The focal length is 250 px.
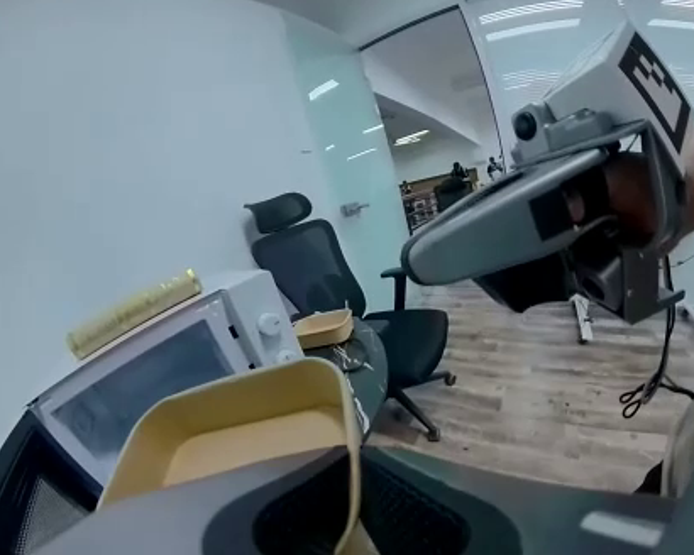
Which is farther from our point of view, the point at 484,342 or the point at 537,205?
the point at 484,342

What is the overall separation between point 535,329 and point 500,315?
1.041 feet

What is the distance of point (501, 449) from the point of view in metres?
0.800

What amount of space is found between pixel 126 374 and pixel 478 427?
4.273 feet

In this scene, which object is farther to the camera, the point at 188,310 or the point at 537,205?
the point at 188,310

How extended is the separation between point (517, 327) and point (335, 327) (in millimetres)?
1559

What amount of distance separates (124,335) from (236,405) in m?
0.283

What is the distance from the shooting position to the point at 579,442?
0.676m

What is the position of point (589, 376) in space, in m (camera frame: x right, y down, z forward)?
(1.286, 0.465, 0.955)

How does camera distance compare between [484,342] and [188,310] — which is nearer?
[188,310]

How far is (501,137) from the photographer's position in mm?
1608

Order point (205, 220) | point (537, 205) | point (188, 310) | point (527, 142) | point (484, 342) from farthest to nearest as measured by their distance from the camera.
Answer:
point (484, 342) → point (205, 220) → point (188, 310) → point (527, 142) → point (537, 205)

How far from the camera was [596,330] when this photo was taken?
123.3 cm

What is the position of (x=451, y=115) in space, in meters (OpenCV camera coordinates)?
(1.720, -2.832, 3.969)

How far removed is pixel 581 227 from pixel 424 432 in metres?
1.215

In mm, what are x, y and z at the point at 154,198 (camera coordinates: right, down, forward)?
(-685, -307, 810)

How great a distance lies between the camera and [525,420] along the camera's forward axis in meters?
0.885

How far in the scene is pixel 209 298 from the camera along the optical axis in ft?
1.226

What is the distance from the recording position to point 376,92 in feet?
8.498

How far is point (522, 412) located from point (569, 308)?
113.9 centimetres

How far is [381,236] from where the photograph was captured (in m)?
1.929

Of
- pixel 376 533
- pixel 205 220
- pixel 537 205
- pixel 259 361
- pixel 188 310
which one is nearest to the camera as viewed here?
pixel 376 533

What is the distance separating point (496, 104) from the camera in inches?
60.78
